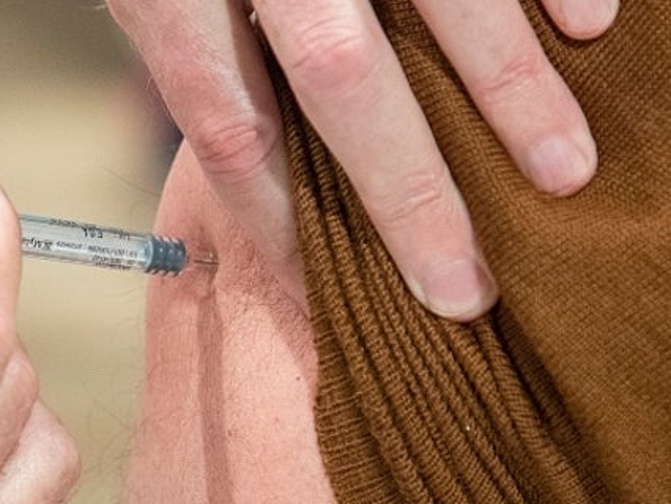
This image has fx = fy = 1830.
[INFO] the syringe at (x=107, y=246) distance from viewpoint: 0.375 m
[INFO] estimated width of the syringe at (x=107, y=246): 0.008 m
